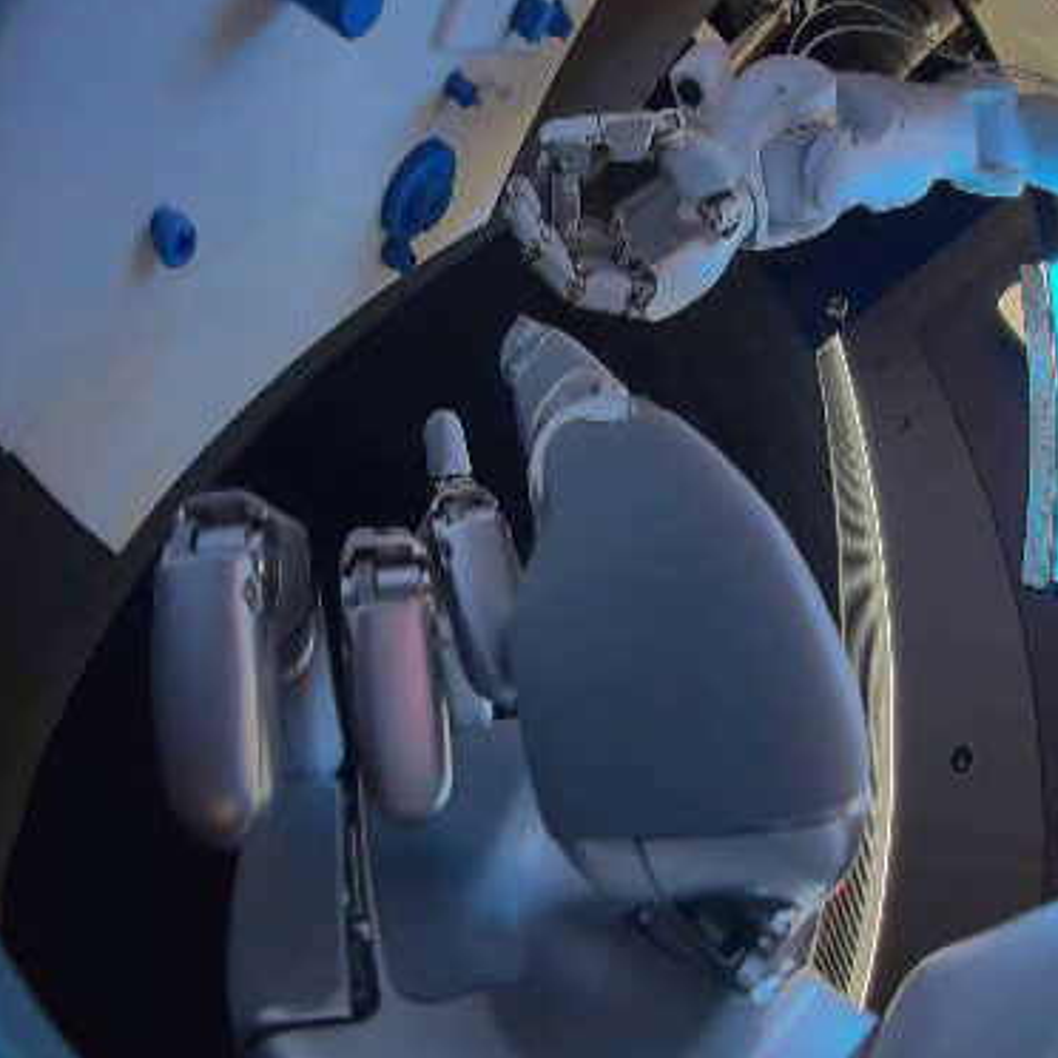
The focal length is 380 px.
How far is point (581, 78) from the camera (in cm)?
31.0
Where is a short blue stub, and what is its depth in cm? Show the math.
Location: (419, 191)
Endpoints: (384, 261), (443, 144)
Span in the image = sqrt((443 - 384)^2 + (261 - 144)^2) = 131 px
Real span: about 7.5 cm
Depth = focal length * real span / span in the image = 380 * 7.5 / 131 = 21.8 cm
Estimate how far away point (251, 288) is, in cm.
14.5
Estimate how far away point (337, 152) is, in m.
0.14
